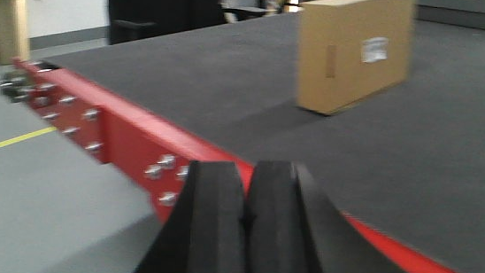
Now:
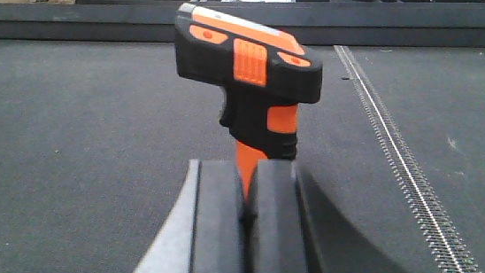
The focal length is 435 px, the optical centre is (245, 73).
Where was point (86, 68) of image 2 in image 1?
[231, 45]
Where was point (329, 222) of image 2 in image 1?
on the gripper
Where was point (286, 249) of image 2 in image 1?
on the gripper
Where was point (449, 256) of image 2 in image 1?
out of view
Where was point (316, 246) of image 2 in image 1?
on the gripper
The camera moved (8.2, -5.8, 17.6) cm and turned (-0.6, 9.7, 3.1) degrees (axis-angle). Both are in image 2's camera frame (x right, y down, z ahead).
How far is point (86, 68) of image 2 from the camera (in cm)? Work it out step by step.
In image 1: (231, 45)
Lens distortion: small
With the camera's turn undone = (231, 45) rotated by (0.6, -9.7, -3.1) degrees = (154, 43)
Shift in x = 154 - 86 = 68 px
Pixels from centre = 154 - 245 = -91 px
Depth = (focal length × move right - pixels from centre × move ahead) / shift = (435 × 8.2 - (-91) × 17.6) / 68 = (3567 - (-1601.6)) / 68 = 5168.6 / 68 = 76.0 cm
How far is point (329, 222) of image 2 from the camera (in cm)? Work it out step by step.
In image 1: it moves with the camera, so can't triangulate
Estimated depth ≈ 8.8 cm
